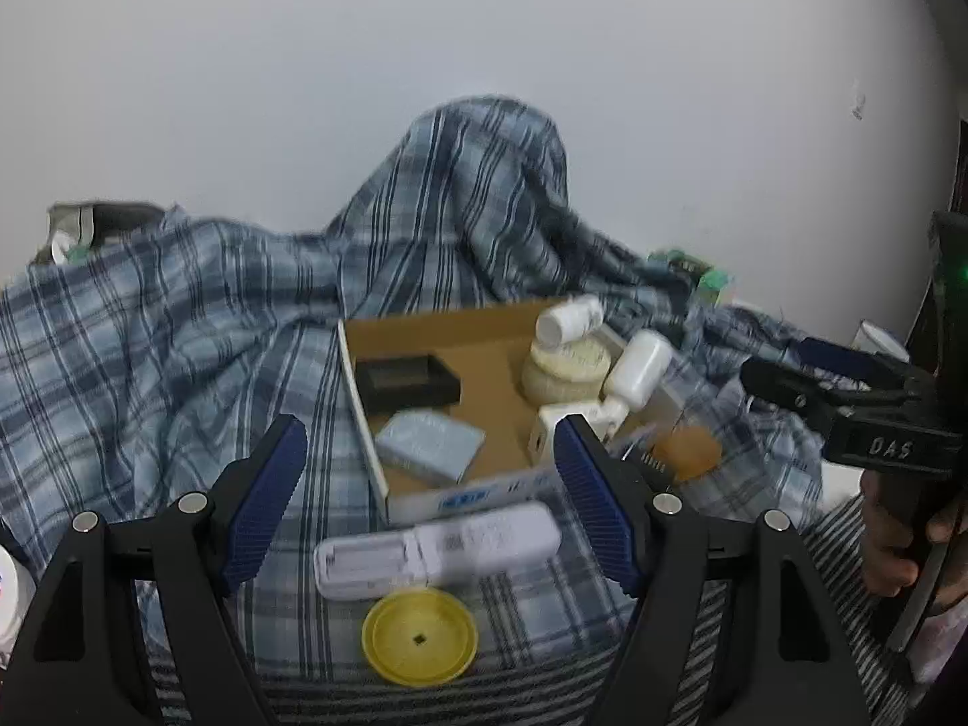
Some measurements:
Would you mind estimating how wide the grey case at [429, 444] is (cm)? Looks like 6.4 cm.
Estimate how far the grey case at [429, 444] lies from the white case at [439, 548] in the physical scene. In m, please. My estimate is 0.076 m.
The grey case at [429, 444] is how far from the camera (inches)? Close to 10.3 in.
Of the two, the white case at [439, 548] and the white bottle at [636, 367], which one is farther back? The white bottle, I'd say.
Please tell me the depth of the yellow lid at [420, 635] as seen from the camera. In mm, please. Close to 161 mm.
